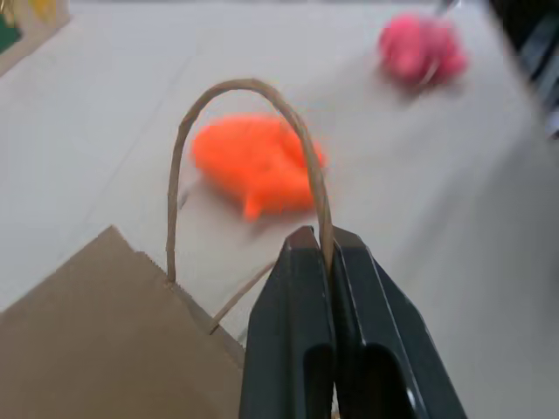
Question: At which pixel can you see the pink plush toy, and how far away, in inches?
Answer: (x=419, y=48), 14.3 inches

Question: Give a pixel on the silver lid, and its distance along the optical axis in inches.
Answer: No silver lid in view

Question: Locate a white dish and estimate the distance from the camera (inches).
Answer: Not in frame

